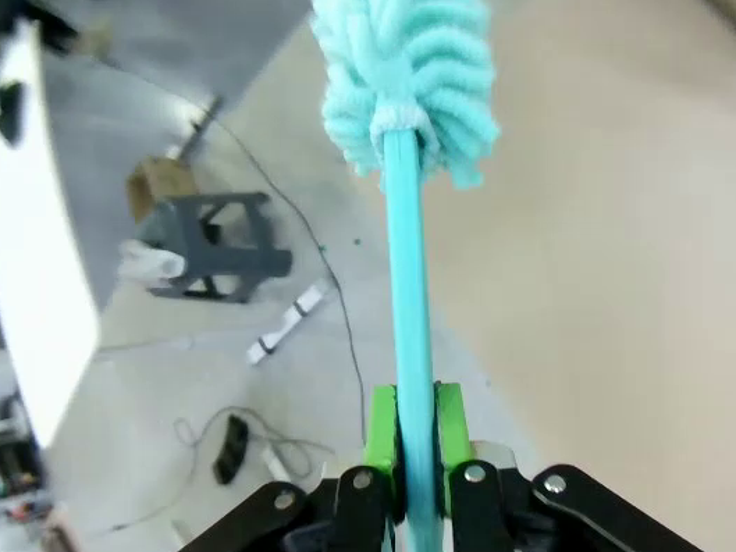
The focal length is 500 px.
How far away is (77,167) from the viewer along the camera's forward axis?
268.5 centimetres

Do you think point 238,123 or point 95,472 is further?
point 95,472

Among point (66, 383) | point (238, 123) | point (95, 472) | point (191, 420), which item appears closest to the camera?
point (66, 383)

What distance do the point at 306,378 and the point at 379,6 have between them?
5.471 feet

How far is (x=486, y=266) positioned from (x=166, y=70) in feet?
7.31

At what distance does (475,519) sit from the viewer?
88 mm

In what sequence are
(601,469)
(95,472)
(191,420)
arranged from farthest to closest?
(95,472) → (191,420) → (601,469)

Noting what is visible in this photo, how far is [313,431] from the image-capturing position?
67.75 inches

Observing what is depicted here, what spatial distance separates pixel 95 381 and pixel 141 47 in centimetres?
187.9

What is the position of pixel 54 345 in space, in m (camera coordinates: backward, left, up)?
(-1.019, 0.733, -0.164)

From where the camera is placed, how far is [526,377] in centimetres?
44.7

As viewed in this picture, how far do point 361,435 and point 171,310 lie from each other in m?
1.06

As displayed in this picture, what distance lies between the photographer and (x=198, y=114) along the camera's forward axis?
2.03 m

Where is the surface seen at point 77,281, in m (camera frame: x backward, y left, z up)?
(-0.932, 0.604, -0.013)

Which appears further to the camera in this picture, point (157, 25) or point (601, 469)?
point (157, 25)

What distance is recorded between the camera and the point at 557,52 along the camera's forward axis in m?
0.42

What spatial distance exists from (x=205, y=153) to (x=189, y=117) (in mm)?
218

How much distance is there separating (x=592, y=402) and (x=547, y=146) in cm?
23.5

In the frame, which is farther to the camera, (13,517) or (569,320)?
(13,517)

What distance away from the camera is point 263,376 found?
6.034 feet

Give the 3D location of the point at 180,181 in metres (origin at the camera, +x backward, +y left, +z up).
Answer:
(-1.986, 0.785, 0.391)

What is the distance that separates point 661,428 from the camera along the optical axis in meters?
0.38

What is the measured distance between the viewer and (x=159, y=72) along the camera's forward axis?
86.06 inches
